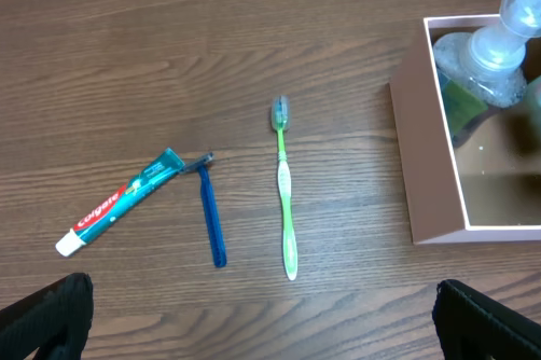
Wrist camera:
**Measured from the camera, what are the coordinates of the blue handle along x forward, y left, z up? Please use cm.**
(36.1, 5.9, -2.3)

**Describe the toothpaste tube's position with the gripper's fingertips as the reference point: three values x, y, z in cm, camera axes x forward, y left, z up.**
(27.7, 10.2, 3.5)

